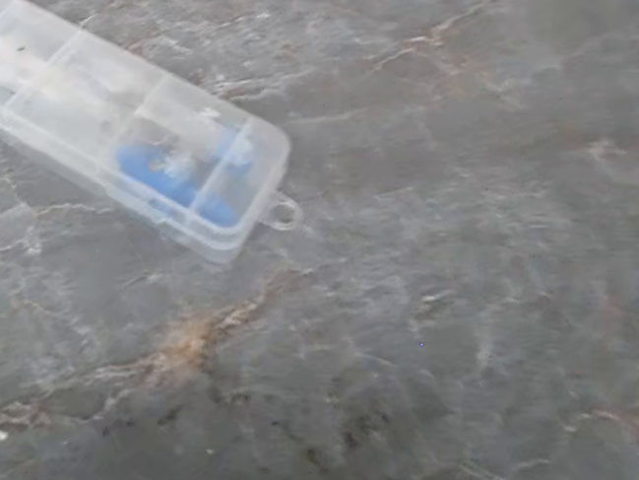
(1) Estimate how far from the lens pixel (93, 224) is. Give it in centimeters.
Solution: 19.2 centimeters
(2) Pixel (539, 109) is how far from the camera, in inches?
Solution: 10.1 inches
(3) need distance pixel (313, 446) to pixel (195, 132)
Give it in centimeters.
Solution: 8.9 centimeters
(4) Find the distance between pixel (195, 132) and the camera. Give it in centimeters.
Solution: 19.9 centimeters
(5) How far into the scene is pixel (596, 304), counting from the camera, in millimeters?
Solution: 218 millimeters
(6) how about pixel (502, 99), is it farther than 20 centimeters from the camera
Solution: yes
